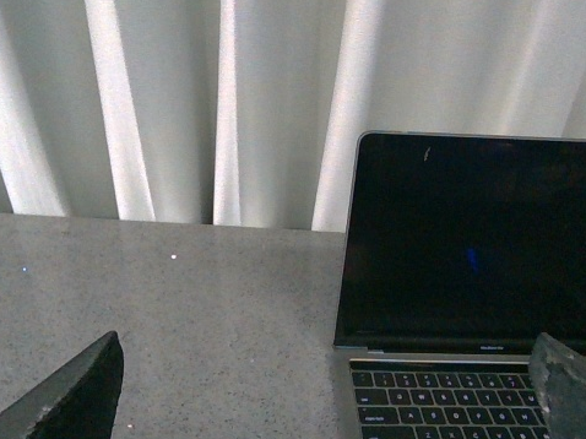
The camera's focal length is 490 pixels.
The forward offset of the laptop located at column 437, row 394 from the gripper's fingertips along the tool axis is 22 centimeters.
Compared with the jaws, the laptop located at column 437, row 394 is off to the right.
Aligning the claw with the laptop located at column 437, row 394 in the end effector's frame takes 13 centimeters right and 24 centimeters down.
